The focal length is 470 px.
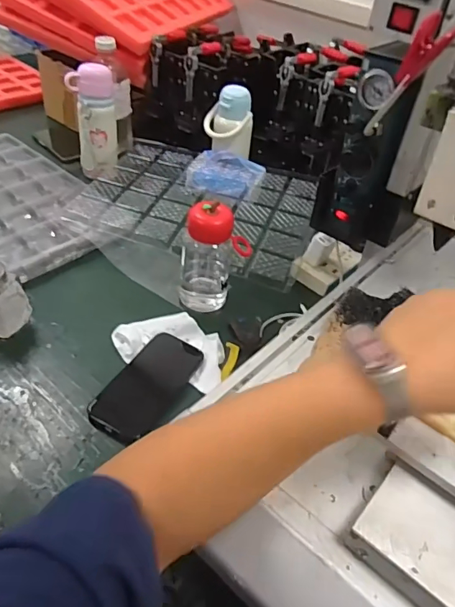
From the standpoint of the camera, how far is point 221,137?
3.280 feet

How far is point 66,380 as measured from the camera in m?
0.625

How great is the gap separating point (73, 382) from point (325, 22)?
1261 millimetres

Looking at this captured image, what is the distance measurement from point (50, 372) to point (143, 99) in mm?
727

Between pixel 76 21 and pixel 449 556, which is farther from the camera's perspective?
pixel 76 21

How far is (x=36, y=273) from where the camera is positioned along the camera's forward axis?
2.501ft

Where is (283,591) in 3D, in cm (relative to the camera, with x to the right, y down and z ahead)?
(4.2, 21.5, 35.5)

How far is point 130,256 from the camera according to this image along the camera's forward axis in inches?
32.03

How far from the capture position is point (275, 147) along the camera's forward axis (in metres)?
1.118

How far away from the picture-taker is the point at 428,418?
1.311 feet

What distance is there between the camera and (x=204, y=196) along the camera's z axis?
906mm

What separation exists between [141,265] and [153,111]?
0.481 meters

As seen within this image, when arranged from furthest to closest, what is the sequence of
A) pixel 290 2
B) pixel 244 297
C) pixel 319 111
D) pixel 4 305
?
pixel 290 2 > pixel 319 111 > pixel 244 297 > pixel 4 305

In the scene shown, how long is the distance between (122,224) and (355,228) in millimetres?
405

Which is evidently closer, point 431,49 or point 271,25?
point 431,49

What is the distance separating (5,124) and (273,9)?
82.3 centimetres

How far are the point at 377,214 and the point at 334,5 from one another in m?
0.984

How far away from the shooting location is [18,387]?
23.94 inches

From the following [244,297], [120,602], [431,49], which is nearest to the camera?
[120,602]

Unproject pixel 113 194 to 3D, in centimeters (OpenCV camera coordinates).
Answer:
(-21.1, -20.0, 87.7)

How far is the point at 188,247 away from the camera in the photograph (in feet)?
2.309

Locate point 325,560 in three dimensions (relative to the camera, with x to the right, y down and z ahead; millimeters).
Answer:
(72, 188, 348)

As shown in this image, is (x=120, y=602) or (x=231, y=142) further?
(x=231, y=142)
